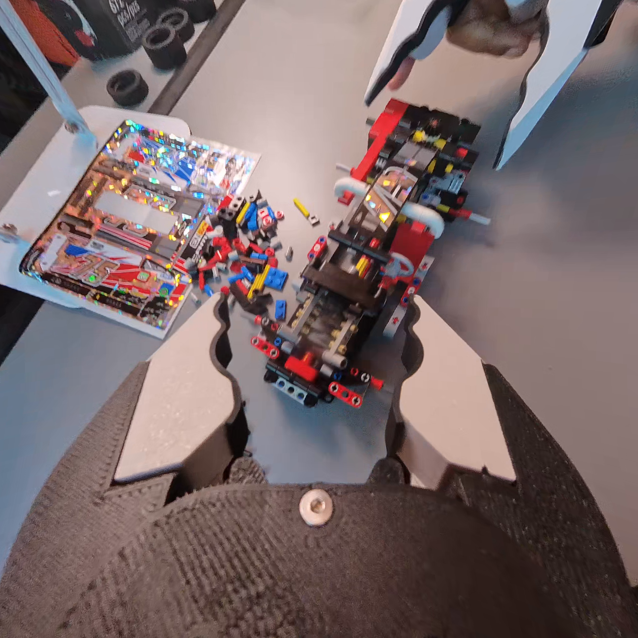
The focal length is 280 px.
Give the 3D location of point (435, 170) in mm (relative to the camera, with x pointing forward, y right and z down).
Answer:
(204, 86, -110)

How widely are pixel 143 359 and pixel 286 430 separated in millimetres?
135

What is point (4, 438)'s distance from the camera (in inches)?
8.84

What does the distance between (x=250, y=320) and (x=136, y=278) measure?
11.7 cm

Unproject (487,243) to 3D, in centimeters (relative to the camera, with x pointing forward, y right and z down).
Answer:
(22.5, 13.7, -6.2)

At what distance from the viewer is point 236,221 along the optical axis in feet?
0.830

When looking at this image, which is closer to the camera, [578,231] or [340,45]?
[578,231]

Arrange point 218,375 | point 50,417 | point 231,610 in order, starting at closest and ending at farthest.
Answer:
1. point 231,610
2. point 218,375
3. point 50,417

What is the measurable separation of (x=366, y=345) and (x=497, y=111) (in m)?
0.257

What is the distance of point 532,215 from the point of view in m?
0.227

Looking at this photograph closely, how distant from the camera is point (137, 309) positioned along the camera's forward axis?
24.2cm

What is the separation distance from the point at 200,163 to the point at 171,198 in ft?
0.154

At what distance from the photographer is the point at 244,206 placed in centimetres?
25.9

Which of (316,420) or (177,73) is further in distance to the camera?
(177,73)

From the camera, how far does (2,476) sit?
21.6 cm

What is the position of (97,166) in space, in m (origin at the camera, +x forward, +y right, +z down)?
(0.280, -0.226, -0.155)

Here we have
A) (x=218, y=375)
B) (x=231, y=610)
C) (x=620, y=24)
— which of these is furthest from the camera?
(x=620, y=24)

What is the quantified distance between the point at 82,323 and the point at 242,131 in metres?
0.245

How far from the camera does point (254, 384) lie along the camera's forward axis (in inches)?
8.48

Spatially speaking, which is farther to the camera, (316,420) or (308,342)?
(316,420)

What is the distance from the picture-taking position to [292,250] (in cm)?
24.3

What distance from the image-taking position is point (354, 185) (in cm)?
18.2

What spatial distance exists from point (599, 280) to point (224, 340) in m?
0.269
